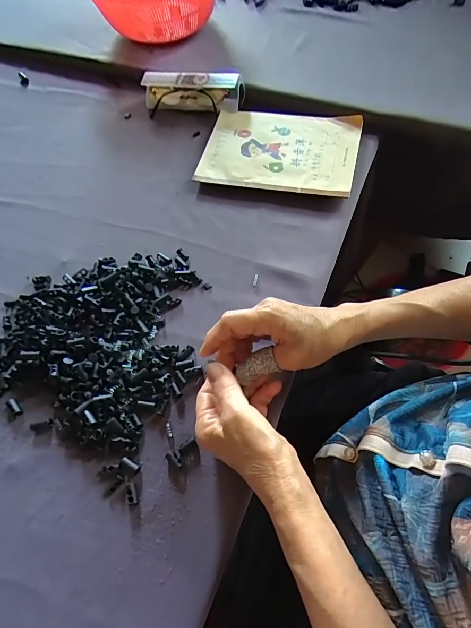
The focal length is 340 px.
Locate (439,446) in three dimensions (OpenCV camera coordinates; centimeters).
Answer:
(16.6, 10.7, 24.7)

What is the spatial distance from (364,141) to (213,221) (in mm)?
245

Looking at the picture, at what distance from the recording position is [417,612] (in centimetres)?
20.4

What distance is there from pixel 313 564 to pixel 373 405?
160 mm

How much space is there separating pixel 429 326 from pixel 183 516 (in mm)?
287

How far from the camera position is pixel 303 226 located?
43.2cm

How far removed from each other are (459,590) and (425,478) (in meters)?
0.07

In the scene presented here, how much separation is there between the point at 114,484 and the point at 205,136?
18.59 inches

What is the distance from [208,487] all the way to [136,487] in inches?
2.58

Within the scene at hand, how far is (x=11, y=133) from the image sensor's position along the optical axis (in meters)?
0.62

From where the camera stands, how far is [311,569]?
211 millimetres

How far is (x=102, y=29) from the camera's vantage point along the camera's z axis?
686mm

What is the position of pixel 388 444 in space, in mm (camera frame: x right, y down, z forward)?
(131, 111, 266)

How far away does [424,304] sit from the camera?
0.996 feet

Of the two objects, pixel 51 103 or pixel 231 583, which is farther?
pixel 51 103

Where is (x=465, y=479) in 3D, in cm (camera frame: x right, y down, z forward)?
(16.0, 11.4, 20.8)

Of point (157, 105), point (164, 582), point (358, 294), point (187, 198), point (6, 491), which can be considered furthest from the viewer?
point (358, 294)

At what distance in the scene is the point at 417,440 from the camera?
0.873 ft

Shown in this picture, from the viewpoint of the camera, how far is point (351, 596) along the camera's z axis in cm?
20.4

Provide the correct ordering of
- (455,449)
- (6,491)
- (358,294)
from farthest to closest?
(358,294) → (6,491) → (455,449)

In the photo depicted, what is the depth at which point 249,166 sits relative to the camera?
0.48m

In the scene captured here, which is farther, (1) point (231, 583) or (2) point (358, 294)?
(2) point (358, 294)

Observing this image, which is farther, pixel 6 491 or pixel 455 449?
pixel 6 491
